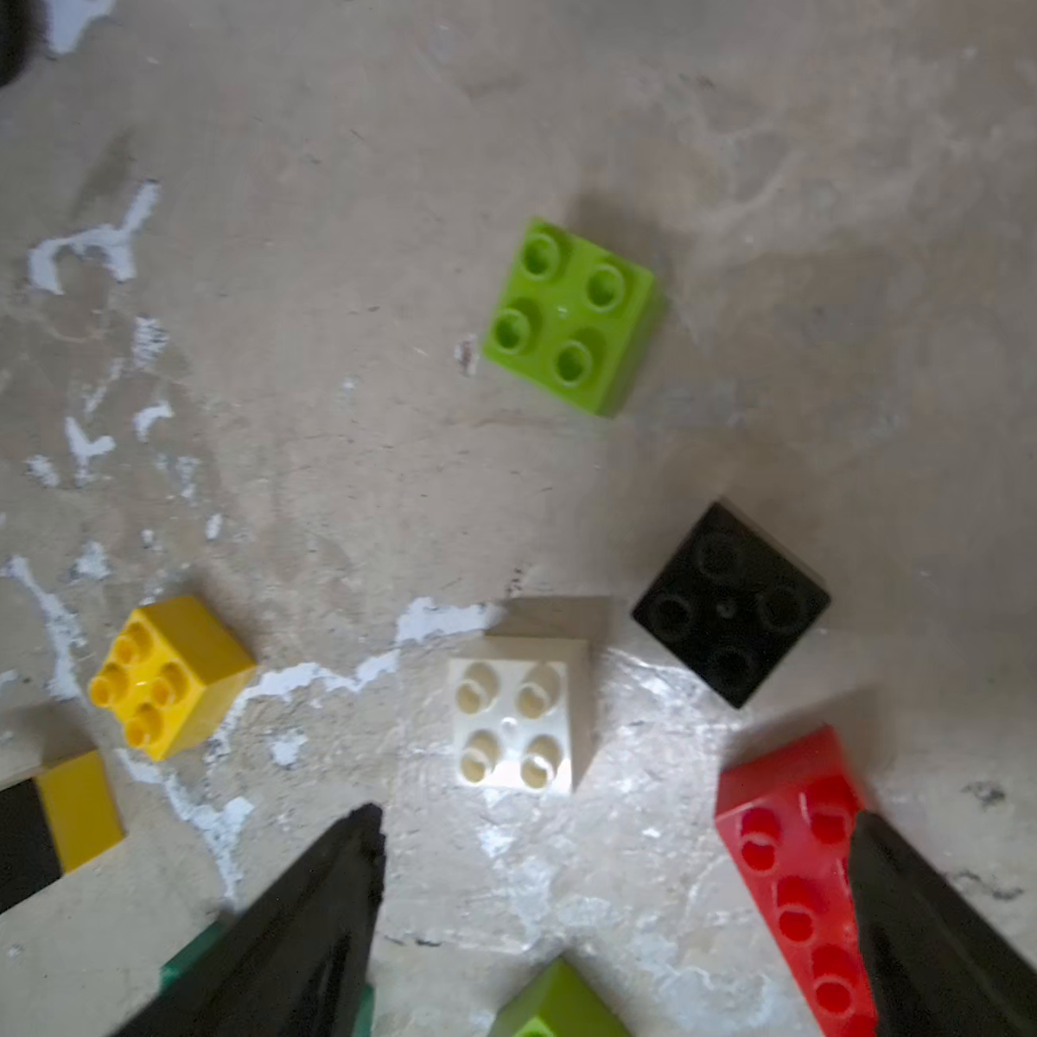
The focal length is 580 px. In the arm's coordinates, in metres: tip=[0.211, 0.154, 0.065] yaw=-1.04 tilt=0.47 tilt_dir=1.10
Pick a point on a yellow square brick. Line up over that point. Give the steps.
Yellow square brick: pixel (178, 667)
Going straight down, the gripper lands at: (668, 707)
Gap right in the image ≈ -0.140 m
Gap up in the image ≈ 0.004 m
Image right, in the arm's axes = (cos(yaw), sin(yaw)) = (cos(-1.04), sin(-1.04)) = (0.506, -0.862)
Image up, in the arm's axes = (-sin(yaw), cos(yaw)) = (0.862, 0.506)
Move = gap right × image right + gap up × image up = -0.140 × (0.506, -0.862) + 0.004 × (0.862, 0.506) = (-0.067, 0.123) m
New position = tip + move = (0.211, 0.154) + (-0.067, 0.123) = (0.144, 0.277) m
Distance to move = √((-0.067)² + 0.123²) = 0.140 m
Lined up to begin with (within 0.02 m)? 0.140 ≥ 0.02, so no
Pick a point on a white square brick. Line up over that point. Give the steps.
White square brick: pixel (518, 682)
Going straight down, the gripper lands at: (668, 707)
Gap right in the image ≈ -0.034 m
Gap up in the image ≈ 0.009 m
Image right, in the arm's axes = (cos(yaw), sin(yaw)) = (cos(-1.04), sin(-1.04)) = (0.506, -0.862)
Image up, in the arm's axes = (-sin(yaw), cos(yaw)) = (0.862, 0.506)
Move = gap right × image right + gap up × image up = -0.034 × (0.506, -0.862) + 0.009 × (0.862, 0.506) = (-0.009, 0.034) m
New position = tip + move = (0.211, 0.154) + (-0.009, 0.034) = (0.202, 0.188) m
Distance to move = √((-0.009)² + 0.034²) = 0.035 m
Lined up to begin with (within 0.02 m)? 0.035 ≥ 0.02, so no
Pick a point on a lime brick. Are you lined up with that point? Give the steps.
Lime brick: pixel (582, 304)
Going straight down, the gripper lands at: (668, 707)
Gap right in the image ≈ -0.017 m
Gap up in the image ≈ 0.092 m
Image right, in the arm's axes = (cos(yaw), sin(yaw)) = (cos(-1.04), sin(-1.04)) = (0.506, -0.862)
Image up, in the arm's axes = (-sin(yaw), cos(yaw)) = (0.862, 0.506)
Move = gap right × image right + gap up × image up = -0.017 × (0.506, -0.862) + 0.092 × (0.862, 0.506) = (0.071, 0.061) m
New position = tip + move = (0.211, 0.154) + (0.071, 0.061) = (0.282, 0.215) m
Distance to move = √(0.071² + 0.061²) = 0.094 m
Lined up (within 0.02 m)? 0.094 ≥ 0.02, so no
